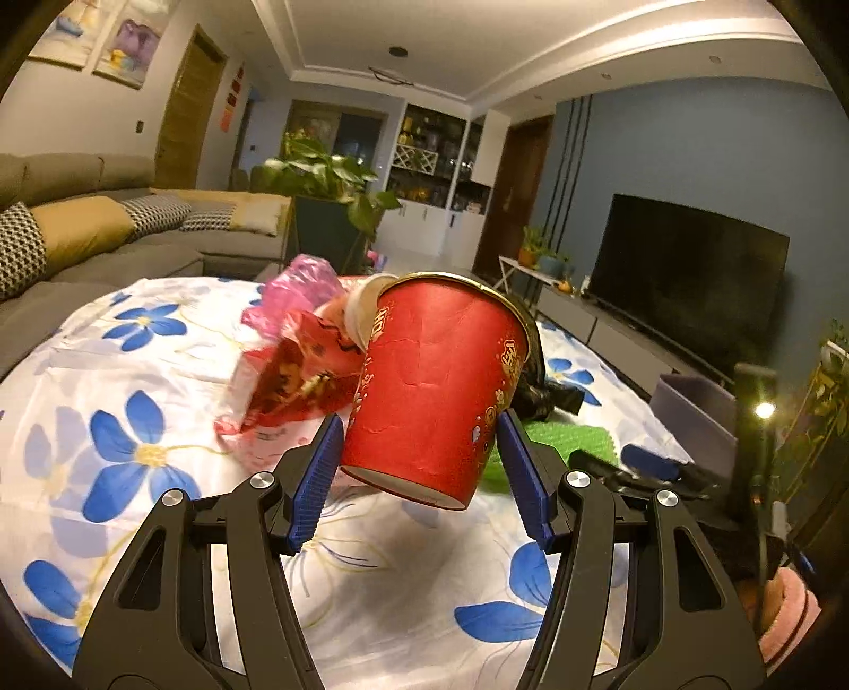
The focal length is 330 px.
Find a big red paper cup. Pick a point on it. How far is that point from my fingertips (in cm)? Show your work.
Where the fingertips would meet: pixel (422, 422), depth ≈ 13.1 cm
Big red paper cup: pixel (446, 353), depth ≈ 10.7 cm
Forward = object depth − fingertip depth = 10.7 − 13.1 = -2.4 cm
Right of the fingertips ≈ 0.8 cm
Down from the fingertips ≈ -3.0 cm
Straight-line distance = √(forward² + right² + down²) = √((-2.4)² + 0.8² + (-3.0)²) = 3.9 cm
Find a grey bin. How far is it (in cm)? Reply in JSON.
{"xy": [696, 411], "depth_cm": 29.8}
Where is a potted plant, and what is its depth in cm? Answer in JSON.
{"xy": [337, 214], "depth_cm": 56.2}
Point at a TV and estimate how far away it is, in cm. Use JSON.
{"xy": [696, 276], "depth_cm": 134.0}
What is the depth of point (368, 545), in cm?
14.0
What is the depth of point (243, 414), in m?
0.148
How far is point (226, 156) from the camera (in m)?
3.091
